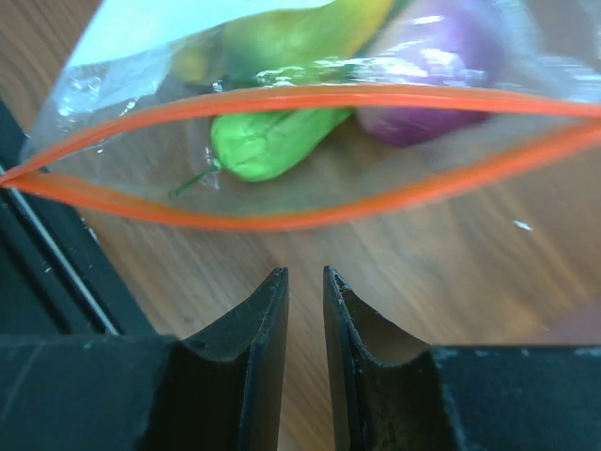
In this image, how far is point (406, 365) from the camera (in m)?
0.039

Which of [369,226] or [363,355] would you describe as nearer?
[363,355]

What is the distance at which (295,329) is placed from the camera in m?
0.226

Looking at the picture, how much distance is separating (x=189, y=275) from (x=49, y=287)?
0.081 m

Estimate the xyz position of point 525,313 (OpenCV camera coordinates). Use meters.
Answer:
(0.141, 0.053, 0.238)

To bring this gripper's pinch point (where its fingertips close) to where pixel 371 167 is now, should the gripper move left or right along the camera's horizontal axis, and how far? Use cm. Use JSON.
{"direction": "right", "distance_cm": 4.1}

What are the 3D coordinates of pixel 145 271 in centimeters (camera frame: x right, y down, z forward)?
(-9.7, 2.4, 22.0)

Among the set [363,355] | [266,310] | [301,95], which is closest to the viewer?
[363,355]

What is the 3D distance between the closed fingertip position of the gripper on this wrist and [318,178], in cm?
9.6

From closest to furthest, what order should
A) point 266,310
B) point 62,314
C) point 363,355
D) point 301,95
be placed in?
1. point 363,355
2. point 266,310
3. point 301,95
4. point 62,314

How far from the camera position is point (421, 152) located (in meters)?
0.236

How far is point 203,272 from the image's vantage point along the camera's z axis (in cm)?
22.3

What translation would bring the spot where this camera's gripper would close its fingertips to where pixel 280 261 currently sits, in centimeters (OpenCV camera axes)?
(-1.6, 0.1, 7.7)

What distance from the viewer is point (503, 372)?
32mm

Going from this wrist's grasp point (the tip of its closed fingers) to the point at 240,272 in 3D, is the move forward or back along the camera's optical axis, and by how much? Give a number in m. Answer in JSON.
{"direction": "forward", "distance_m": 0.075}

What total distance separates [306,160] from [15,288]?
18.6 cm

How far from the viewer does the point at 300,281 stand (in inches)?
8.94

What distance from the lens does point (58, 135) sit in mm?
211

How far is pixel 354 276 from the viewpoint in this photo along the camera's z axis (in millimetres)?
230

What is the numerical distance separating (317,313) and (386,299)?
44mm

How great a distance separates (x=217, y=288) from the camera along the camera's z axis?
8.78 inches

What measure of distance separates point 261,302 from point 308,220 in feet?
0.422

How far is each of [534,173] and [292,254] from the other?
0.169 metres

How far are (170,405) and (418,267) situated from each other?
8.50 inches

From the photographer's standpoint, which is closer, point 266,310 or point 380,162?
point 266,310

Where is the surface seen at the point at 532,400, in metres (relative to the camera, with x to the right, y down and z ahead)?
(0.019, 0.014, 0.030)
